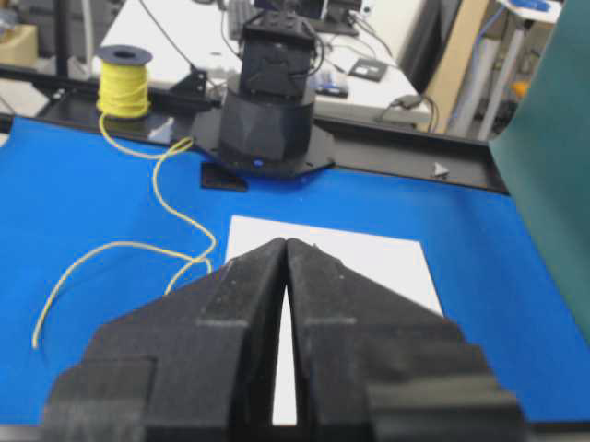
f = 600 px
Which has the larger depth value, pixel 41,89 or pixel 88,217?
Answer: pixel 41,89
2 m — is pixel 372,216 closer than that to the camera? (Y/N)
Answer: Y
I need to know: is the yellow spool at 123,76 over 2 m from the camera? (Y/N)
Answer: N
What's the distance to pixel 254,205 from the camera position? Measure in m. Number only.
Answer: 0.722
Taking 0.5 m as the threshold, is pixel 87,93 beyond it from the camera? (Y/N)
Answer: Y
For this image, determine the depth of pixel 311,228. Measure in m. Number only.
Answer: 0.697
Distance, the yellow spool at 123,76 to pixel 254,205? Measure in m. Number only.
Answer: 0.289
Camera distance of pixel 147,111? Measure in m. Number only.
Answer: 0.894
